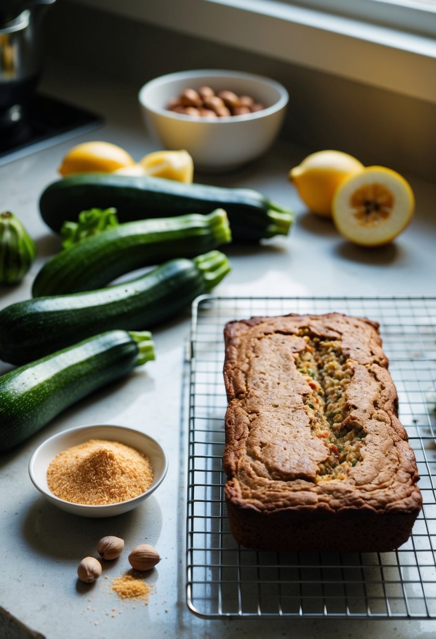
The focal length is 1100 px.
Query: I'm wondering how far the green zucchini seen at <162, 202> is from the baked loaf seen at <315, 437>. Measure in millimeters. A rough figure will do. Digits only.
Result: 326
Query: Report the longest visible dimension of the green zucchini seen at <162, 202>. Measure in millimeters. A rough figure will do. Digits only.
Result: 220
Query: Hey, which is nearer the camera, the lemon seen at <373, 206> or the baked loaf seen at <315, 437>?
Result: baked loaf
Query: What's the lemon seen at <373, 206>'s width (millimeters)? A rough figure will do. Digits only.
Result: 66
Query: In the real world, how wide is the white ceramic bowl seen at <218, 131> (millimeters)? A rough figure will do. Digits only.
Result: 134
Query: Could you work out the distance between the lemon seen at <373, 206> and the white ceramic bowl seen at <218, 131> (millimeters)? A rough figure will do. Digits only.
Result: 165
